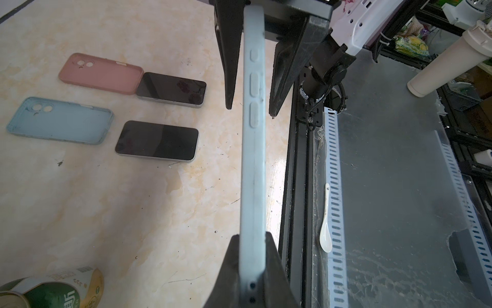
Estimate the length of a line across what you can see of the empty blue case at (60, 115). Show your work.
True size: about 7.9 cm
Endpoints: (57, 140), (62, 101)
Apparent size = sqrt((62 - 57)^2 + (140 - 101)^2) = 39 px
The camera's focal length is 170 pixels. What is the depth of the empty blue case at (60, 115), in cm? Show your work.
Depth = focal length * true size / apparent size = 170 * 7.9 / 39 = 34.4 cm
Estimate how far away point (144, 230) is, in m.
0.28
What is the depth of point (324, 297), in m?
0.29
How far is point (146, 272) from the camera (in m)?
0.26
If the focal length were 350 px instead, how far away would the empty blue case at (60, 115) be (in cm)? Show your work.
Depth = focal length * true size / apparent size = 350 * 7.9 / 39 = 70.9 cm
